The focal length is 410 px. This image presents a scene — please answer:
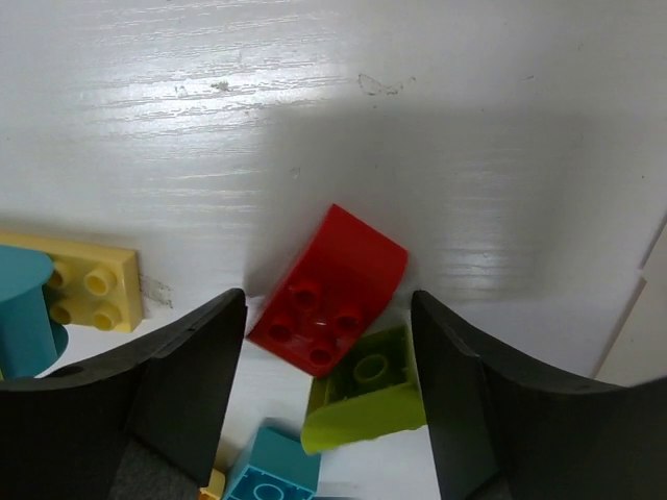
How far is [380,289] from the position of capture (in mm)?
131

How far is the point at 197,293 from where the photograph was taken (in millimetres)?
156

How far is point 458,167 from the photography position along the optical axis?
128mm

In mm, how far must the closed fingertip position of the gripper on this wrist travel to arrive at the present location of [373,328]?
23

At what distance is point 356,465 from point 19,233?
172mm

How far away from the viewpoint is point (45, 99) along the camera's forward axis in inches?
5.05

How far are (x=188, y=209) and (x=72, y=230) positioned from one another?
47 millimetres

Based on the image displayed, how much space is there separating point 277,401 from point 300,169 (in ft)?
0.343

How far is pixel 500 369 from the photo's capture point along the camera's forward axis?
77mm

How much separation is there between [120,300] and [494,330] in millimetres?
139

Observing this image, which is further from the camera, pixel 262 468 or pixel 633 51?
pixel 262 468

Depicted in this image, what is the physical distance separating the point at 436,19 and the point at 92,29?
99 millimetres

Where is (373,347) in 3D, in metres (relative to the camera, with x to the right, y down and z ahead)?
(0.011, 0.037, 0.151)

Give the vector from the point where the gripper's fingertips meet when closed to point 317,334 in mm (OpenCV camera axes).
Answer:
(-3, 10, -11)

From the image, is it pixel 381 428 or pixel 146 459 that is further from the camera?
pixel 381 428

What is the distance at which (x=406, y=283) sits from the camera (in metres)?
0.147

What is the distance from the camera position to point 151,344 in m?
0.092

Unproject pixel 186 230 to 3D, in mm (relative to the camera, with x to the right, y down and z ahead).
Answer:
(-56, -6, 145)

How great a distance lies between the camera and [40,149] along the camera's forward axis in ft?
0.446

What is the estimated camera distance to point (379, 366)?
5.66 inches

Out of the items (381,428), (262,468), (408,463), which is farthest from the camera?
(408,463)

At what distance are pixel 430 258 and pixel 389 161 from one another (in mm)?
37

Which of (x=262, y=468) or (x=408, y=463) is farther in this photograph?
(x=408, y=463)

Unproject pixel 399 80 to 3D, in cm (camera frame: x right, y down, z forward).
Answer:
(1.7, -4.8, 11.8)

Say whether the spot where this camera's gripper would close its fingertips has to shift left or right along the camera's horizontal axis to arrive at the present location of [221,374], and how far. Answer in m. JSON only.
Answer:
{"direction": "left", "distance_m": 0.030}

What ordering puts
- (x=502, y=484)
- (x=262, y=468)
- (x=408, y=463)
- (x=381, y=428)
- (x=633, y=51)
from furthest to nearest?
(x=408, y=463)
(x=262, y=468)
(x=381, y=428)
(x=633, y=51)
(x=502, y=484)

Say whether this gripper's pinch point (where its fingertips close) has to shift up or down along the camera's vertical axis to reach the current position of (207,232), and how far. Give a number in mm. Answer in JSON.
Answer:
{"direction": "up", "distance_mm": 24}
